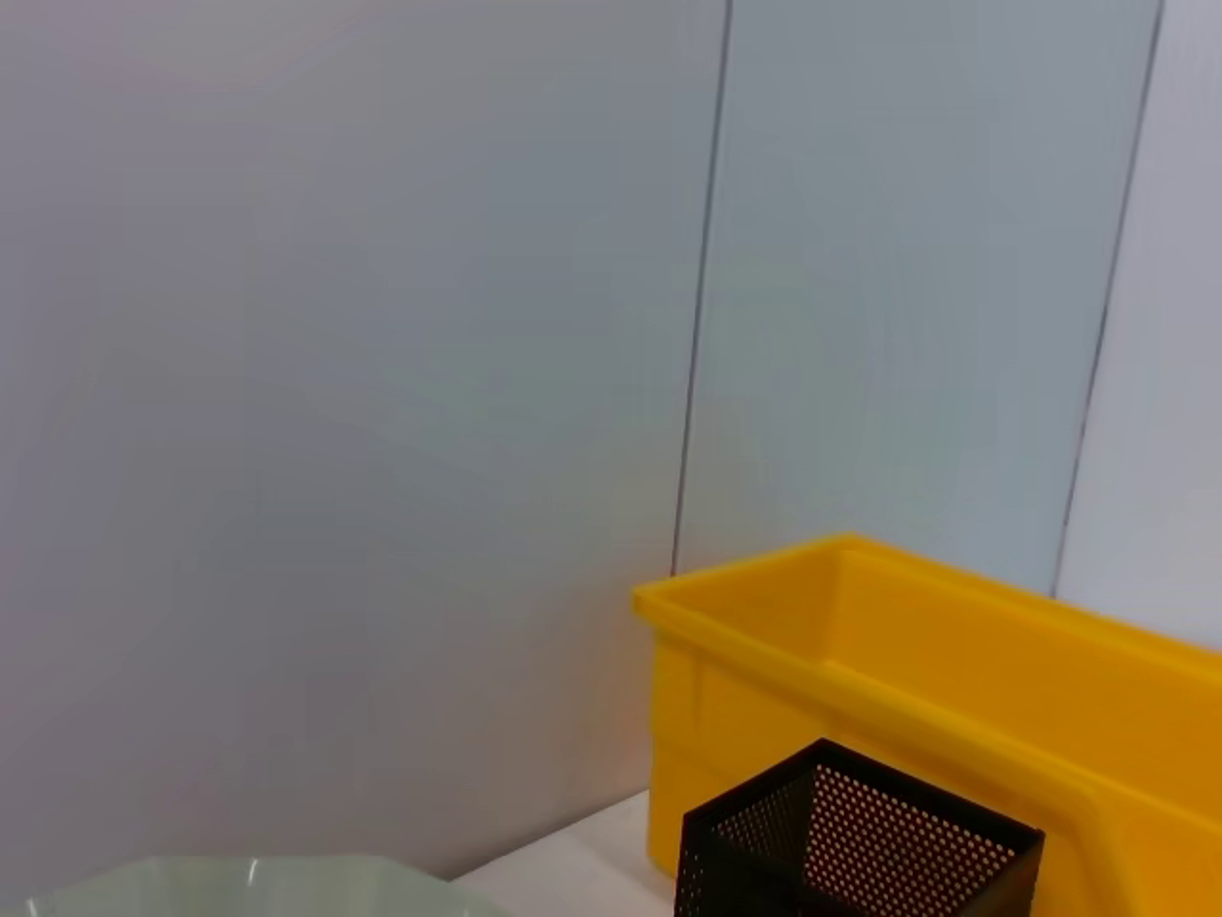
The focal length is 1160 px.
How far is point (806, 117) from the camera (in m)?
0.510
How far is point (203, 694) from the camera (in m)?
0.373
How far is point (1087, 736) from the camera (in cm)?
47.8
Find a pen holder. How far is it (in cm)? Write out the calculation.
Location: (860, 841)
Edge pixels: (682, 828), (1032, 828)
Apparent span = 1032 - 682 = 350 px
Real span ≈ 9.9 cm
Distance = focal length · real span / apparent span = 1160 · 9.9 / 350 = 32.8 cm
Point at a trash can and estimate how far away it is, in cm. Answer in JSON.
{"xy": [953, 652], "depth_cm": 51.1}
